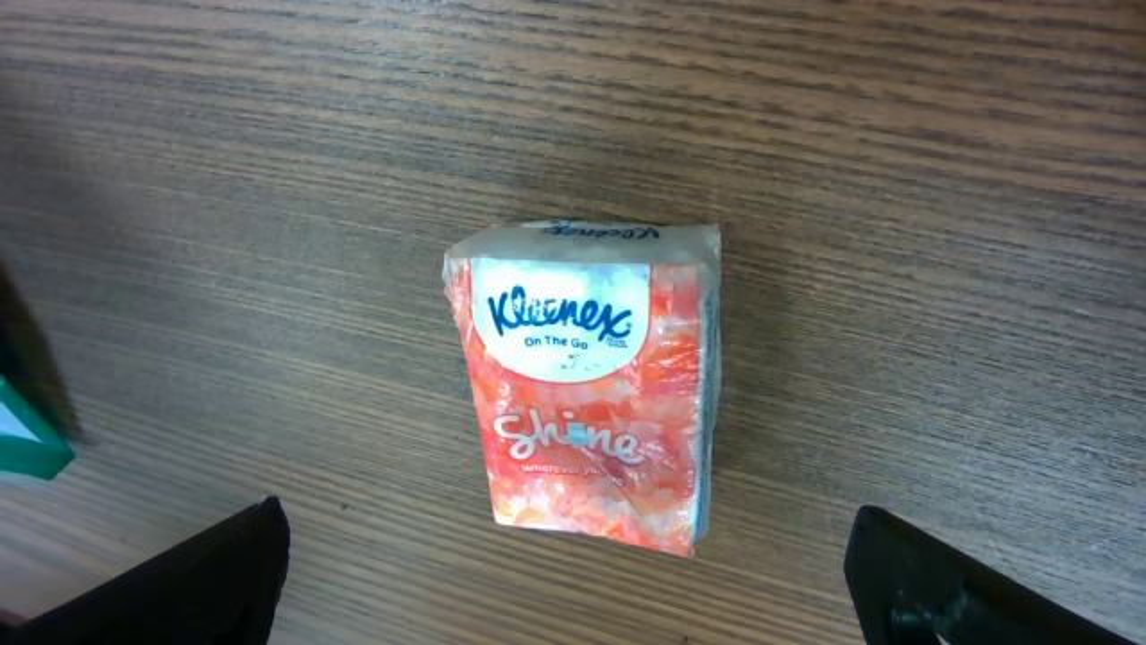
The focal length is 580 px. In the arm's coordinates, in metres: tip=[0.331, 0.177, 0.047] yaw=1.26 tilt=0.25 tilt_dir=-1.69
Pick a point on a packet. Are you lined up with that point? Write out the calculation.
Packet: pixel (582, 296)
Spot straight below the gripper: (600, 430)
Error right in the picture ≈ -0.004 m
Error up in the picture ≈ 0.029 m
Picture right, in the arm's axes = (cos(yaw), sin(yaw)) = (cos(1.26), sin(1.26)) = (0.306, 0.952)
Picture up, in the arm's axes = (-sin(yaw), cos(yaw)) = (-0.952, 0.306)
Move = error right * picture right + error up * picture up = -0.004 * (0.306, 0.952) + 0.029 * (-0.952, 0.306) = (-0.029, 0.005) m
Target = tip + move = (0.331, 0.177) + (-0.029, 0.005) = (0.302, 0.182) m
Length of the move = sqrt((-0.029)^2 + 0.005^2) = 0.029 m
Lined up (within 0.02 m)? 0.029 >= 0.02, so no
